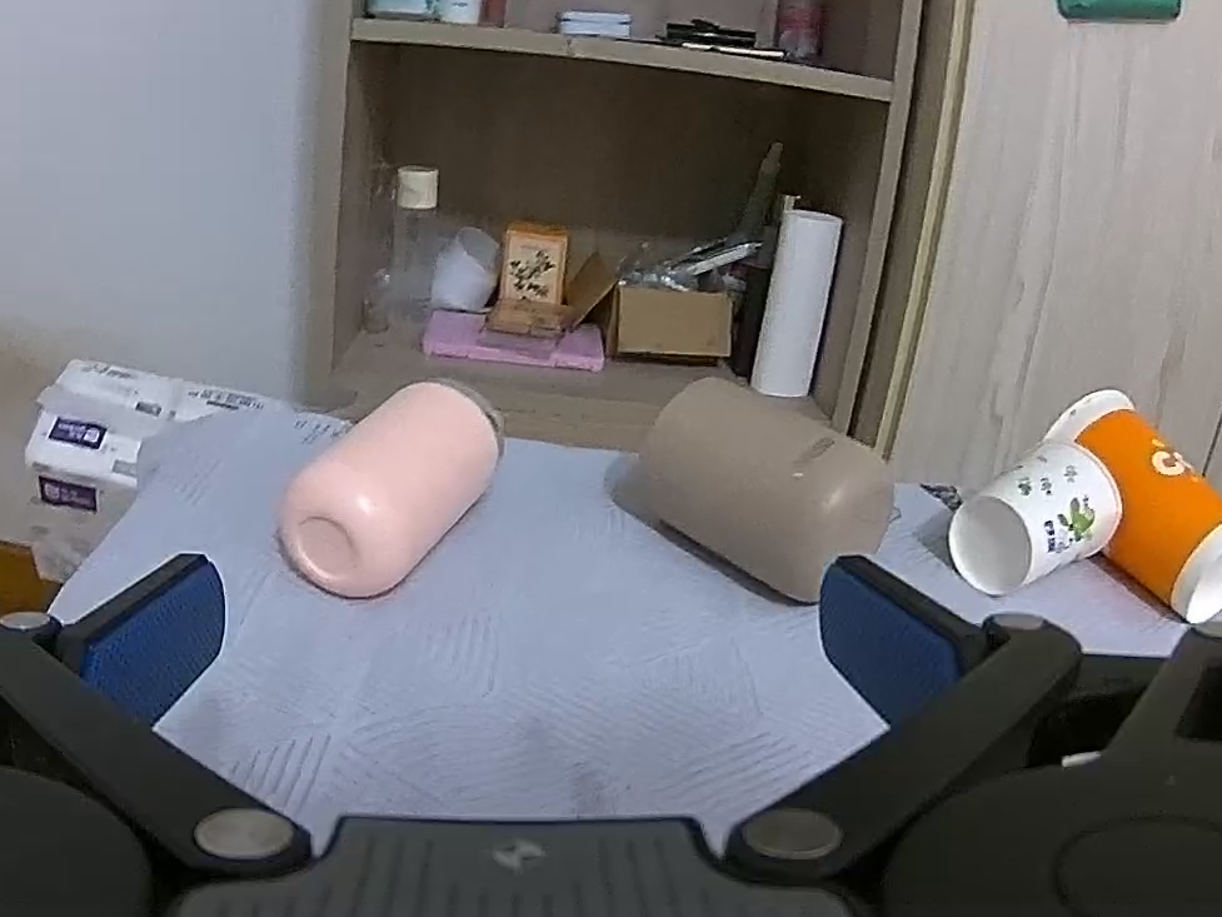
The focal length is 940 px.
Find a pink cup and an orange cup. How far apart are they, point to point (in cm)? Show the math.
Pink cup: pixel (364, 513), depth ≈ 35.0 cm
Orange cup: pixel (1177, 542), depth ≈ 38.1 cm
Offset in the image plane ≈ 39.8 cm
Depth offset = 38.1 − 35.0 = 3.1 cm
Total distance = √(offset in the image plane² + depth offset²) = √(39.8² + 3.1²) = 39.9 cm
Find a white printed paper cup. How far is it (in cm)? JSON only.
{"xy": [1046, 513], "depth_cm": 38.9}
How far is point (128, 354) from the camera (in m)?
1.196
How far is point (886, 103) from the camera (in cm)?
72.7
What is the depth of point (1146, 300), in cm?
69.6
